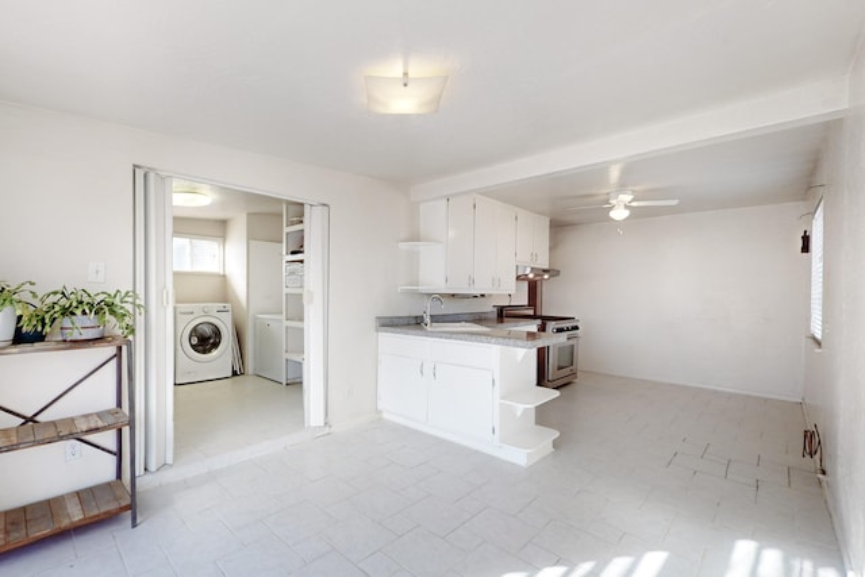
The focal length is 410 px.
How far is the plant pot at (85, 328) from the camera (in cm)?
211.9
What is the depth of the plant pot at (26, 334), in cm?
204.9
